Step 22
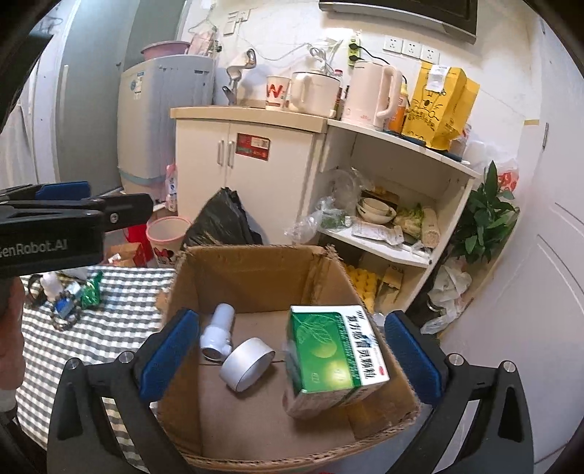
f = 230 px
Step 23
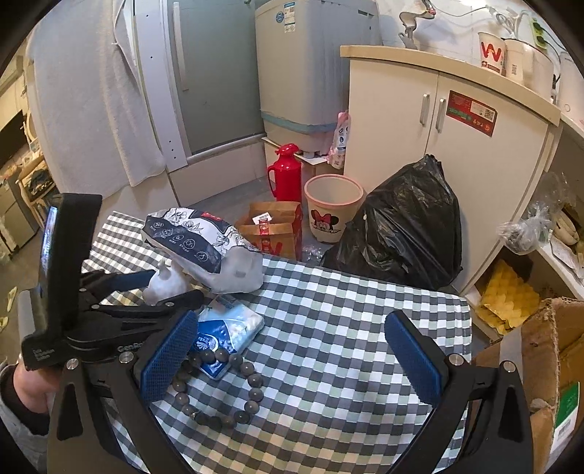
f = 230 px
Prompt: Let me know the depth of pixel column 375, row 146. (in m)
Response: 0.725 m

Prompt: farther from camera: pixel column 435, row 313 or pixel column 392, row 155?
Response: pixel column 392, row 155

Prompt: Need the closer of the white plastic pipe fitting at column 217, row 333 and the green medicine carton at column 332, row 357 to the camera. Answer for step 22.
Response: the green medicine carton

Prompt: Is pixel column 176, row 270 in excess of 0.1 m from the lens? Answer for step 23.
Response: yes

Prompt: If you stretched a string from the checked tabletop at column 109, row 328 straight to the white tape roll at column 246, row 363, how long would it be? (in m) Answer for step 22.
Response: 0.236 m

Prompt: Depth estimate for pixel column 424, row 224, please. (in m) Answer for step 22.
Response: 0.730 m

